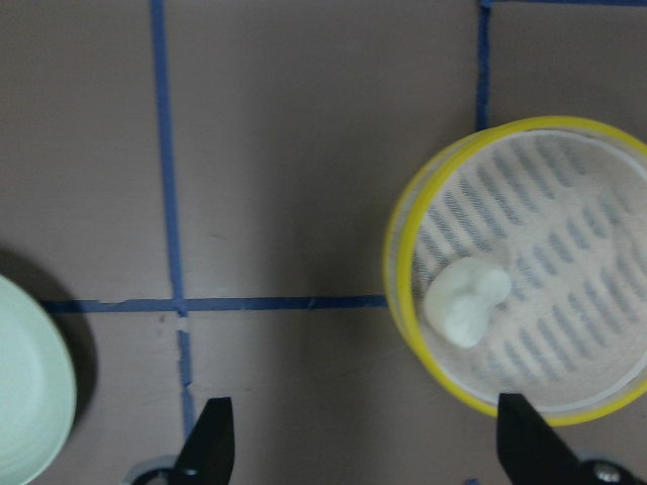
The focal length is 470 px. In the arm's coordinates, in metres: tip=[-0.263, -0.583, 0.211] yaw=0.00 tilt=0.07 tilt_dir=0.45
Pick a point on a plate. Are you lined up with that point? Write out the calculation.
Plate: pixel (36, 371)
Where the gripper would land: (325, 292)
Gap right in the image ~ -0.233 m
Gap up in the image ~ -0.056 m
Image right, in the arm's axes = (cos(yaw), sin(yaw)) = (cos(0.00), sin(0.00)) = (1.000, 0.000)
Image up, in the arm's axes = (-sin(yaw), cos(yaw)) = (0.000, 1.000)
Move = gap right * image right + gap up * image up = -0.233 * (1.000, 0.000) + (-0.056) * (0.000, 1.000) = (-0.233, -0.056) m
Target = tip + move = (-0.263, -0.583) + (-0.233, -0.056) = (-0.496, -0.639) m
Length of the move = sqrt((-0.233)**2 + (-0.056)**2) = 0.240 m
Lined up (within 0.02 m)? 0.240 >= 0.02, so no
